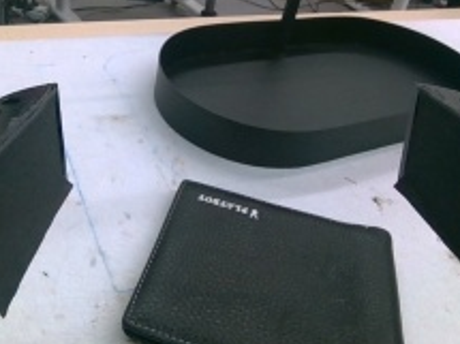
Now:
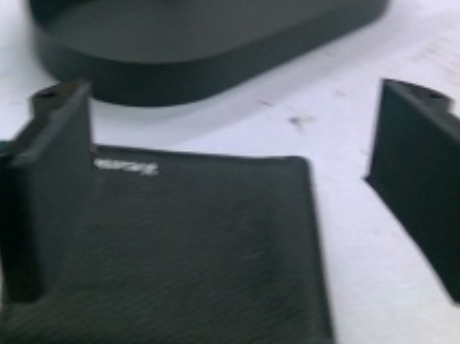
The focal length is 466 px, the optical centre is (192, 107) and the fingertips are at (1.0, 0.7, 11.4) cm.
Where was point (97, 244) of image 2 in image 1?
[209, 263]
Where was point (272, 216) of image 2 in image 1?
[357, 271]
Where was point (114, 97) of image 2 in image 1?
[220, 150]
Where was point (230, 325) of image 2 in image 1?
out of view
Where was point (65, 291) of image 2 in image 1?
[183, 294]
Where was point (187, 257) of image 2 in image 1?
[284, 289]
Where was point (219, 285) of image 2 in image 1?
[310, 317]
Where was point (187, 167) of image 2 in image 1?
[284, 218]
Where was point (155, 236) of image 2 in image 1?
[257, 267]
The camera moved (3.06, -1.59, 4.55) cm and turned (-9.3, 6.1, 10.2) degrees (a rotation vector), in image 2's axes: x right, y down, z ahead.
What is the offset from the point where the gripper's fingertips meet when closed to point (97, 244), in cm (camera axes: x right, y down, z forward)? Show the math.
Same point in image 1: (209, 263)
Lens distortion: small
Corrected for the turn = (209, 263) rotated by (9.3, -6.1, -10.2) degrees = (180, 182)
Disparity in x = 180 − 97 = 83 px
Pixels from centre = 180 − 192 = -12 px
Depth = (focal length × move right − pixels from centre × move ahead) ÷ disparity = (466 × 3.06 − (-12) × 4.55) ÷ 83 = (1425.96 − (-54.6)) ÷ 83 = 1480.56 ÷ 83 = 17.8 cm
Right of the camera = (x − centre x) × depth ÷ focal length = (97 − 192) × 17.8 ÷ 466 = -3.6 cm
Down from the camera = (y − centre y) × depth ÷ focal length = (244 − 107) × 17.8 ÷ 466 = 5.2 cm
Offset = (right, down, depth) − fingertips = (-3.6, 5.2, 17.8) − (1.0, 0.7, 11.4) = (-4.6, 4.5, 6.4) cm
Is that point where the fingertips would close? no
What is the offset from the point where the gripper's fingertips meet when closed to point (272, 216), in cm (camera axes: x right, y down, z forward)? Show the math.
Same point in image 1: (357, 271)
Lens distortion: small
Corrected for the turn = (357, 271) rotated by (9.3, -6.1, -10.2) degrees = (316, 161)
Disparity in y = 161 − 216 = -55 px
Pixels from centre = 161 − 107 = 54 px
Depth = (focal length × move down − pixels from centre × move ahead) ÷ disparity = (466 × (-1.59) − 54 × 4.55) ÷ (-55) = (-740.94 − 245.7) ÷ (-55) = -986.64 ÷ (-55) = 17.9 cm
Right of the camera = (x − centre x) × depth ÷ focal length = (272 − 192) × 17.9 ÷ 466 = 3.1 cm
Down from the camera = (y − centre y) × depth ÷ focal length = (216 − 107) × 17.9 ÷ 466 = 4.2 cm
Offset = (right, down, depth) − fingertips = (3.1, 4.2, 17.9) − (1.0, 0.7, 11.4) = (2.1, 3.5, 6.5) cm
Is that point where the fingertips would close? no
